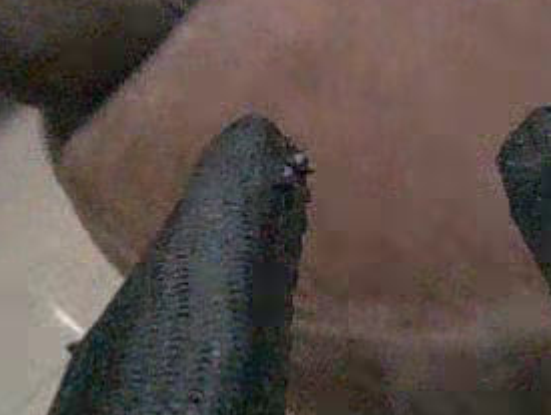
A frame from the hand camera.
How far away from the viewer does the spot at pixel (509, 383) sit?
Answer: It's roughly 26.9 cm from the lens.
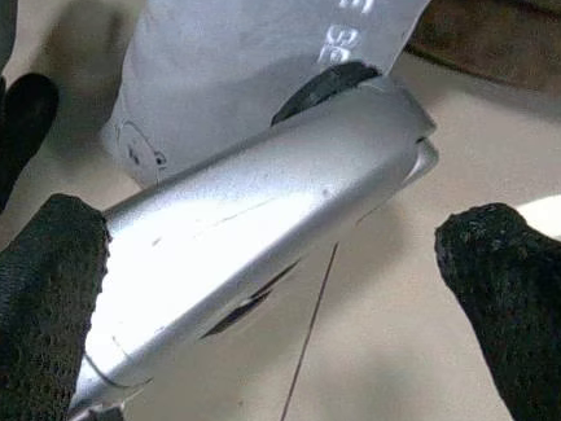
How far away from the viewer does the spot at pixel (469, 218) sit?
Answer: It's roughly 10.0 cm from the lens.
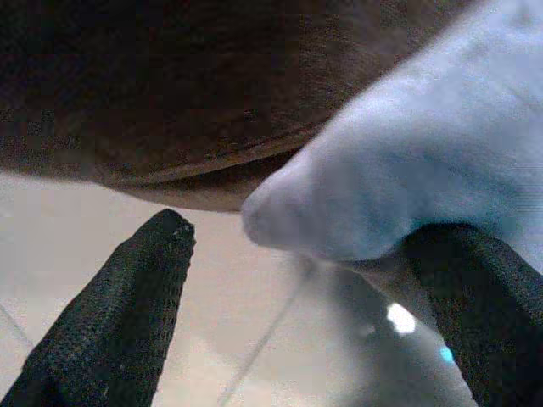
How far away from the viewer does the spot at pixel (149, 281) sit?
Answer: It's roughly 7.3 cm from the lens.
